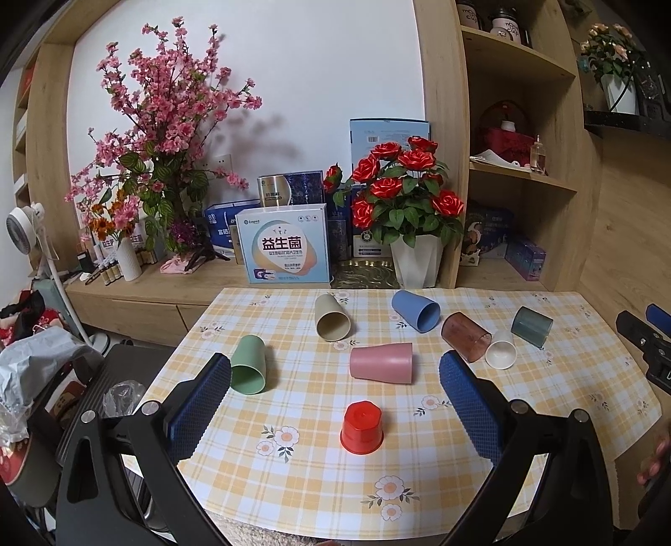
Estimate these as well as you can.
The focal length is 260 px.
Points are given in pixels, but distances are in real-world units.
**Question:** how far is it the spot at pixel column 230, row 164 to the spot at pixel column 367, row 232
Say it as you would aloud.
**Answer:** Sixty-three centimetres.

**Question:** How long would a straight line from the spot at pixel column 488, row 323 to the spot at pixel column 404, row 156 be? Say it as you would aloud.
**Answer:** Forty-four centimetres.

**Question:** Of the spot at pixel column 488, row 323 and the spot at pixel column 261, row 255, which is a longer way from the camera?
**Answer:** The spot at pixel column 261, row 255.

